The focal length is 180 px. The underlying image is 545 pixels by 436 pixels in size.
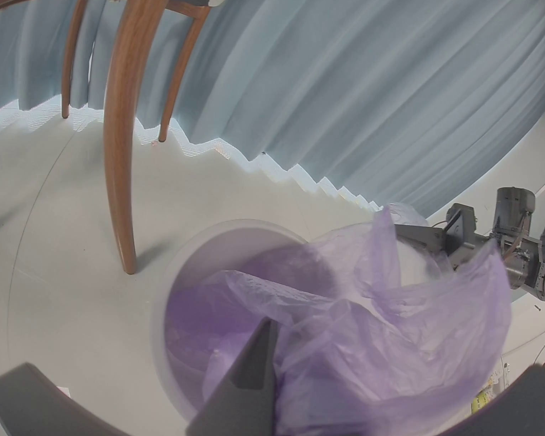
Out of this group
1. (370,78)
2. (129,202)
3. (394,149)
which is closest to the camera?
(129,202)

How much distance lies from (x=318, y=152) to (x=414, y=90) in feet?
1.614

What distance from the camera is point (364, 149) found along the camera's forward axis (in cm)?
84.4

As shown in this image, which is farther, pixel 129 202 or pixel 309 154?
pixel 309 154

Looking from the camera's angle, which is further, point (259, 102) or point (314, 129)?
point (314, 129)

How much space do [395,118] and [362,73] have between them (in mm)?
369

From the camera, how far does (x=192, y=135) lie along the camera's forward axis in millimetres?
536

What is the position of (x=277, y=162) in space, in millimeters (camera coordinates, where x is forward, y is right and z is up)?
(769, 22, 237)

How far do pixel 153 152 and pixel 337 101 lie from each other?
2.036 ft

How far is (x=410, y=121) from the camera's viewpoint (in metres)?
0.683

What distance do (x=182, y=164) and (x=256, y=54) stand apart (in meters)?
0.391

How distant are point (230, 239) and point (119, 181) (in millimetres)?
133

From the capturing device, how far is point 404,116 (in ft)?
2.254

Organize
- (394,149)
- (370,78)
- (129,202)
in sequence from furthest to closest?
(394,149) → (370,78) → (129,202)

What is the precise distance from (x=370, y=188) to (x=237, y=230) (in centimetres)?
116.4

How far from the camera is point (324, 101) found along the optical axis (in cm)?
57.4

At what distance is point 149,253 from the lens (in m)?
0.335

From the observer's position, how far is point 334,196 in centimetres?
100.7

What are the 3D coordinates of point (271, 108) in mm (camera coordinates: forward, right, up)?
(543, -6, 351)

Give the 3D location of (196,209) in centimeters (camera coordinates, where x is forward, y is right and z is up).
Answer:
(46.6, -19.9, 2.4)

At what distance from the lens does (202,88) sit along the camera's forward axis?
1.491 ft

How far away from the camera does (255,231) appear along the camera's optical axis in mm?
218

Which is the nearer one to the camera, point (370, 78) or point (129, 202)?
point (129, 202)
